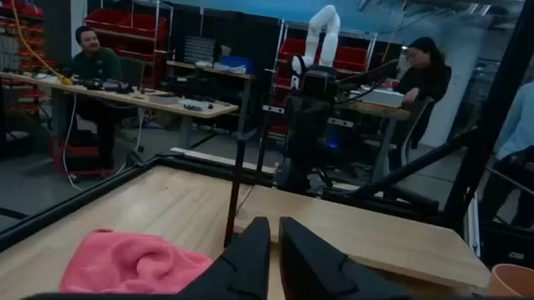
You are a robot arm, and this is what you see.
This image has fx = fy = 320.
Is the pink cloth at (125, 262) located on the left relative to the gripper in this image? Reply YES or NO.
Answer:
YES
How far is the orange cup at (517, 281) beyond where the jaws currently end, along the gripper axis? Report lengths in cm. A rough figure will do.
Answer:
19 cm
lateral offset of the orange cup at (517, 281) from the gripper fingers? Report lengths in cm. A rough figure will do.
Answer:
28 cm to the right
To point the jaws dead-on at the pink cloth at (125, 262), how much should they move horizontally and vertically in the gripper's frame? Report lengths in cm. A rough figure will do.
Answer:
17 cm to the left / 19 cm down
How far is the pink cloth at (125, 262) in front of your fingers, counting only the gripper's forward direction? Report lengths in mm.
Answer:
254 mm
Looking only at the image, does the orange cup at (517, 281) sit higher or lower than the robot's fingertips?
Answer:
lower
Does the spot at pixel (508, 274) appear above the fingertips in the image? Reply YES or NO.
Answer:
NO
